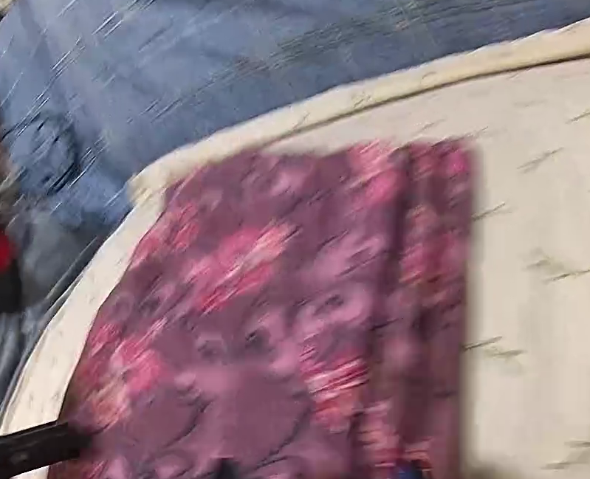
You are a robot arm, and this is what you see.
### For this image, determine the depth of point <145, 189>.
59.9cm

### Find the depth of point <534, 58>.
28.8cm

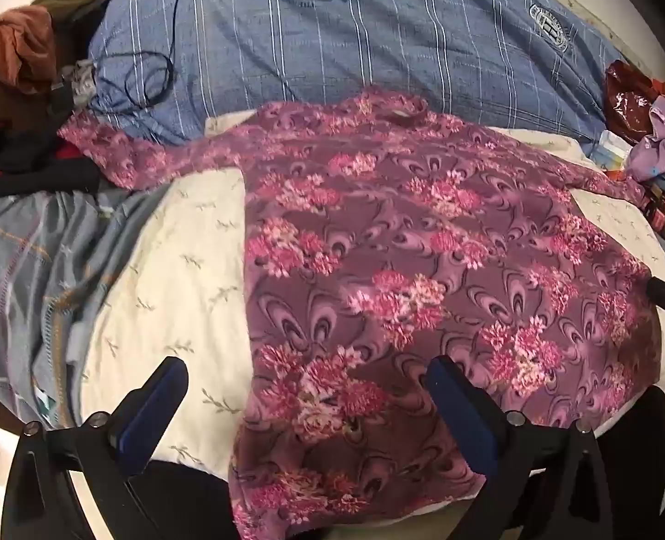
### For this image, determine the depth of point <220, 401>.
15.3cm

### Find the depth of point <341, 309>.
18.4cm

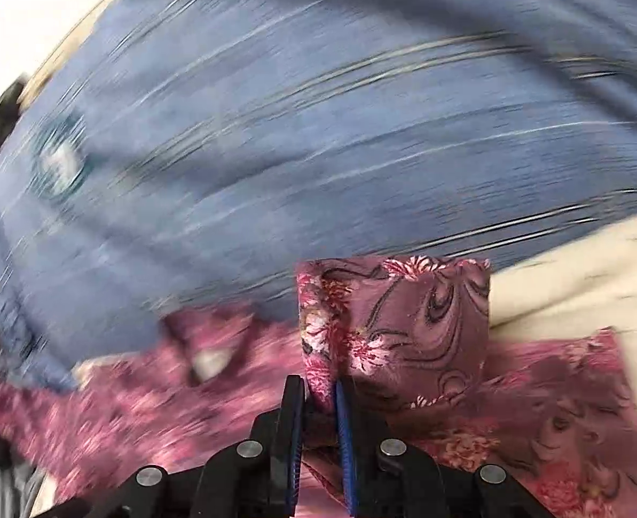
### For this image, determine the depth of point <458, 241>.
24.3cm

### Find the depth of point <354, 90>.
21.0cm

